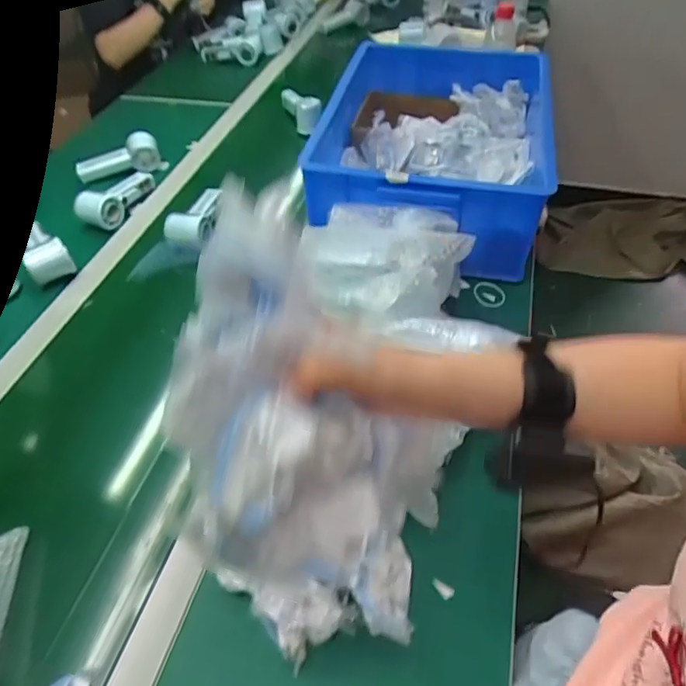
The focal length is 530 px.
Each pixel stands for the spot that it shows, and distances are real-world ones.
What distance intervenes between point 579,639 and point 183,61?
59.11 inches

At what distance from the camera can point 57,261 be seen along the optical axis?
0.779 metres

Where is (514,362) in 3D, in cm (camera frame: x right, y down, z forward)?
(11.3, 1.3, 35.0)

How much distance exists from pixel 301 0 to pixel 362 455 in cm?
145.0

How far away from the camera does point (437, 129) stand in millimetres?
847

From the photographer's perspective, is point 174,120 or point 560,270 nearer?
point 174,120

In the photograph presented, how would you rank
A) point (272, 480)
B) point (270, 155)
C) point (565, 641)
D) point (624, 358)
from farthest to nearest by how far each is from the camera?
1. point (270, 155)
2. point (565, 641)
3. point (624, 358)
4. point (272, 480)

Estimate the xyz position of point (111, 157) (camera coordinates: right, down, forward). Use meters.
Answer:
(-0.429, -0.342, 0.979)

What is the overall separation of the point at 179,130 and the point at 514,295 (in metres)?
0.948

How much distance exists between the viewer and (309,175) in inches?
28.22

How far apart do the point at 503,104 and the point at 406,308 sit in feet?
1.913

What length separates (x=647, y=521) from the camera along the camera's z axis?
1162mm

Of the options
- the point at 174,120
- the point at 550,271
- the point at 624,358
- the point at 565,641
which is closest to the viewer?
the point at 624,358

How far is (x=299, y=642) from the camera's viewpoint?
46.8 cm

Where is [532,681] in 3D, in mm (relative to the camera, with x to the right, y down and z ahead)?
(146, 261, 408)

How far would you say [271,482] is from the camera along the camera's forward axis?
295 millimetres

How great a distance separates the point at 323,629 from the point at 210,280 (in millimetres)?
335

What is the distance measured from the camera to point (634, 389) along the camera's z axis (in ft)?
1.170

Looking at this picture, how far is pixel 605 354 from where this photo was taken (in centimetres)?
36.3

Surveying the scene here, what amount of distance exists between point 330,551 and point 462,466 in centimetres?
27.9

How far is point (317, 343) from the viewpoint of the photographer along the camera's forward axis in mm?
311

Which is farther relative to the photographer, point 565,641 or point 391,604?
point 391,604

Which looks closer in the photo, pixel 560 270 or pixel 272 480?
pixel 272 480
